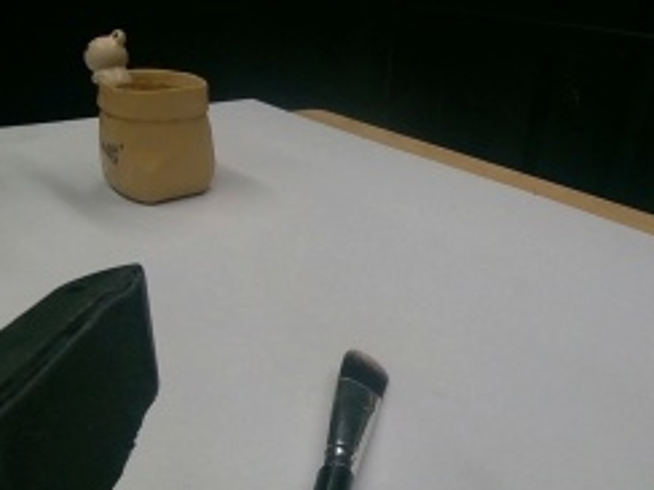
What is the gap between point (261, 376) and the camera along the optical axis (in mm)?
247

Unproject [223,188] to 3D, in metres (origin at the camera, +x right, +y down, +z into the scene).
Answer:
(-0.076, -0.042, 0.445)

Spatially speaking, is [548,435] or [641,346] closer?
[548,435]

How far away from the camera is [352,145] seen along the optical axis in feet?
1.847

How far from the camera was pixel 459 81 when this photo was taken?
1635 millimetres

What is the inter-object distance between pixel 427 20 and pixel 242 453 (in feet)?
4.679

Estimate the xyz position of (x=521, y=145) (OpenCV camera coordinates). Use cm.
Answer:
(55.2, -28.2, 161.1)

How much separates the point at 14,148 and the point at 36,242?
20.0cm

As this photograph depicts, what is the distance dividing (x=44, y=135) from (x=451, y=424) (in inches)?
18.75

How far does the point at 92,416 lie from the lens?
0.249 feet

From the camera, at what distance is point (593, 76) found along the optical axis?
156.2 cm

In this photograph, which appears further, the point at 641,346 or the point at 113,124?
the point at 113,124

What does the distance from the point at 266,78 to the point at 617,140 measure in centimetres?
117.2

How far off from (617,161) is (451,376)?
184.9cm

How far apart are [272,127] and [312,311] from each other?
0.362m

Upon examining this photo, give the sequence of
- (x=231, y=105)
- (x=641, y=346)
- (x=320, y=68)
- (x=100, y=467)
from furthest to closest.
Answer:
(x=320, y=68)
(x=231, y=105)
(x=641, y=346)
(x=100, y=467)

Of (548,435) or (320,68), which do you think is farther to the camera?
(320,68)

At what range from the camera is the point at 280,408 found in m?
0.230

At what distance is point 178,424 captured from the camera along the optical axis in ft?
0.728

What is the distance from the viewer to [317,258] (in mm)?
347

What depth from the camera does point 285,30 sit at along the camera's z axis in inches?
50.59

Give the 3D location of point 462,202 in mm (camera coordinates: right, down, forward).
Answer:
(104, -33, 441)

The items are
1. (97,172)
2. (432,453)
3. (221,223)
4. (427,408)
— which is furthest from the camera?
(97,172)
